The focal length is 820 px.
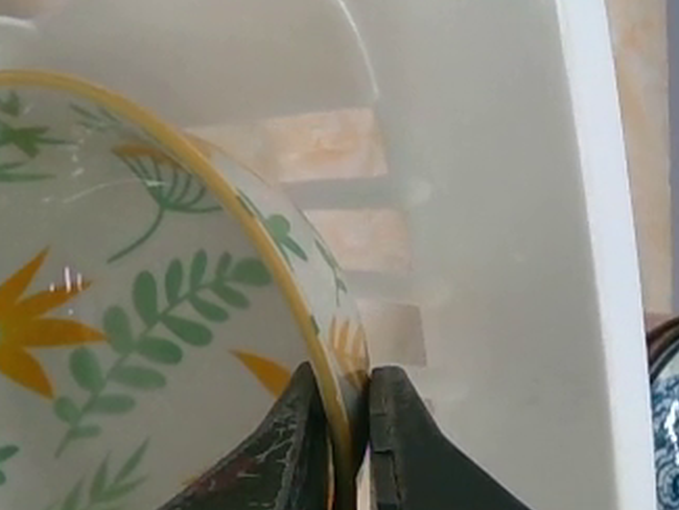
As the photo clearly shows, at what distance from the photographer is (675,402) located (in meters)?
0.328

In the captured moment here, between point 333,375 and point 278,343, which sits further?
point 278,343

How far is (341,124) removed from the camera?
28.8cm

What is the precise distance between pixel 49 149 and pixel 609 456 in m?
0.122

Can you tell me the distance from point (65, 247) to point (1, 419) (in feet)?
0.130

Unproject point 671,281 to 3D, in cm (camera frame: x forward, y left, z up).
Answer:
(48.1, -19.9, -1.6)

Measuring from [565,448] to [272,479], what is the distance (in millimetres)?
65

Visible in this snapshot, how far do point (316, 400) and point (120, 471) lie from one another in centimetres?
6.9

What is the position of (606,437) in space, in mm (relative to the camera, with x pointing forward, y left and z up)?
(132, -44, -30)

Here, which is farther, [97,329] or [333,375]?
[97,329]

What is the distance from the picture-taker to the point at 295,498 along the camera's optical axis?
3.57 inches

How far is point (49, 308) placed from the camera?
0.583ft

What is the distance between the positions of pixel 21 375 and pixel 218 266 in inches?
2.02

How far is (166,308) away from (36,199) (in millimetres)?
36

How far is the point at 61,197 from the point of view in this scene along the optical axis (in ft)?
0.568

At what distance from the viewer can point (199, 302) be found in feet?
0.556

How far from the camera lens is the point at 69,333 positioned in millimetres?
178

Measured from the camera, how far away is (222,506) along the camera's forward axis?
8.5 centimetres

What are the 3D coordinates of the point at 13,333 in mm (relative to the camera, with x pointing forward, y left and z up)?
(179, 70, -17)

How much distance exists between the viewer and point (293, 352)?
0.535ft
